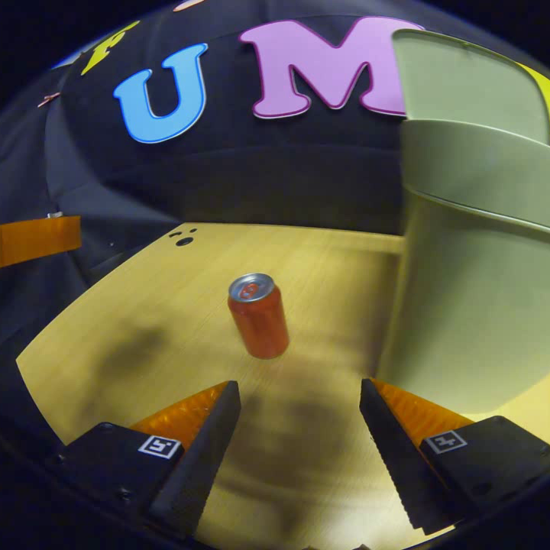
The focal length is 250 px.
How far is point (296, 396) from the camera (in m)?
0.26
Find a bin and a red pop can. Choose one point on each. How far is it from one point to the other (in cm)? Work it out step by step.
Bin: pixel (494, 289), depth ≈ 9.5 cm
Red pop can: pixel (260, 315), depth ≈ 26.3 cm
Difference across the image ≈ 14.5 cm
Depth difference = 26.3 − 9.5 = 16.8 cm
Straight-line distance = √(difference across the image² + depth difference²) = √(14.5² + 16.8²) = 22.2 cm
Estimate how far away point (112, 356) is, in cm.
32.1
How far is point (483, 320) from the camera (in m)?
0.11
